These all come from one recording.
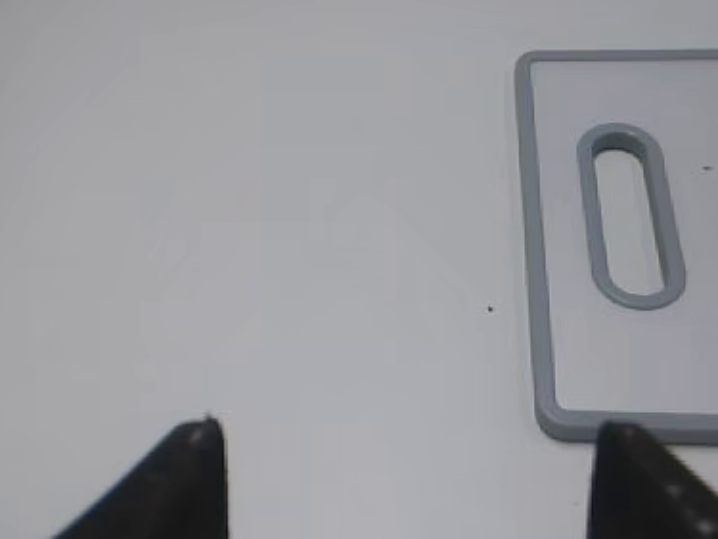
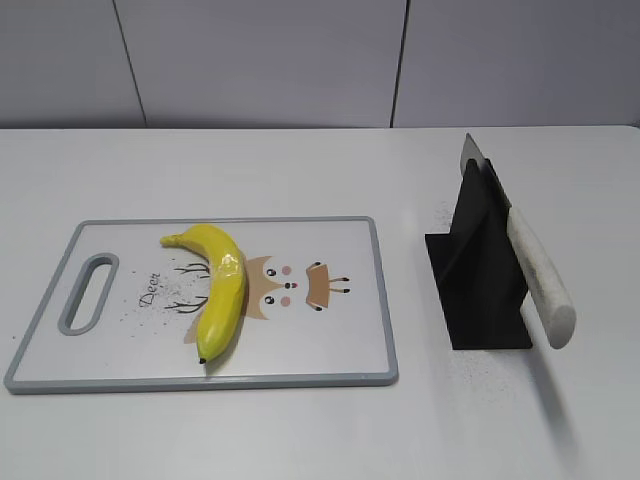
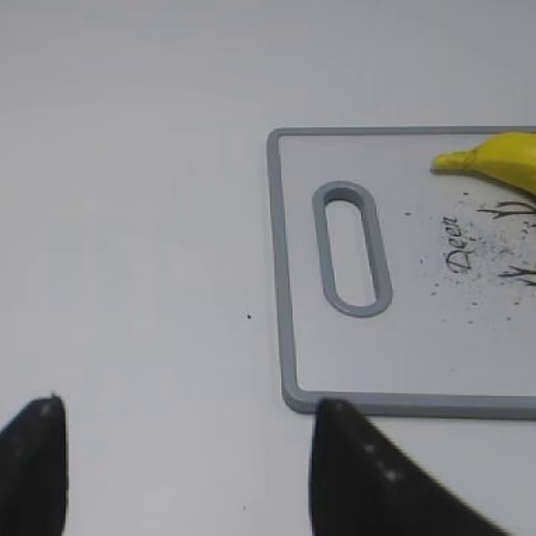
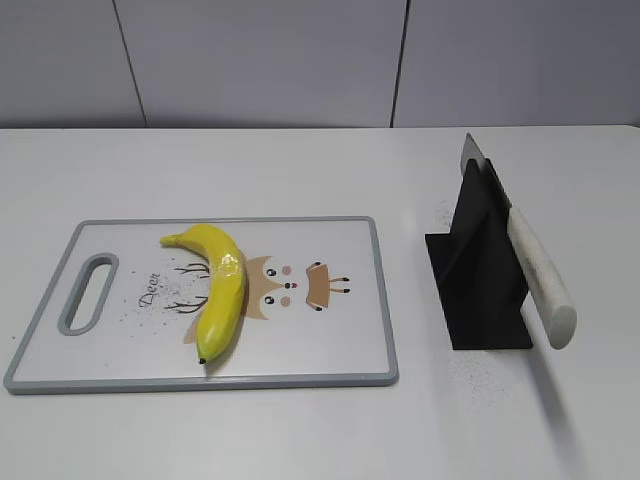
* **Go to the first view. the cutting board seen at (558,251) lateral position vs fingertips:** 7 centimeters right
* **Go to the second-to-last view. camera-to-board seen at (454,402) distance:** 36 centimeters
